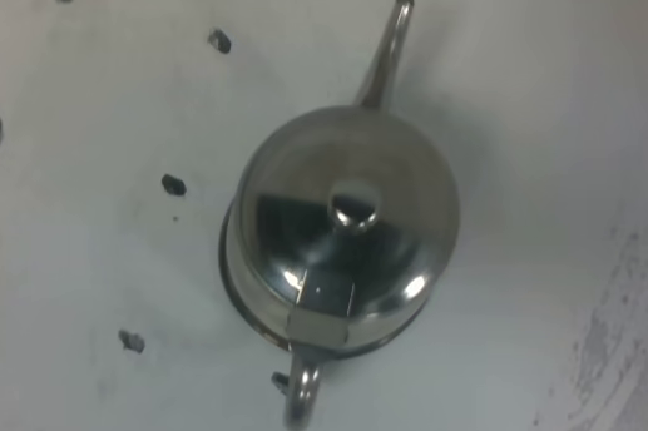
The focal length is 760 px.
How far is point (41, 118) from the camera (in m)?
0.350
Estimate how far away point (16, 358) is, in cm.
33.6
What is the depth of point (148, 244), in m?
0.341
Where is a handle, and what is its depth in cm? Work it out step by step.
Pixel: (303, 379)
Opposite edges: (287, 387), (317, 392)
Span in the image = sqrt((317 - 287)^2 + (392 - 387)^2) = 30 px
Real span: about 1.0 cm
Distance from the camera = focal length * real span / span in the image = 760 * 1.0 / 30 = 25.3 cm
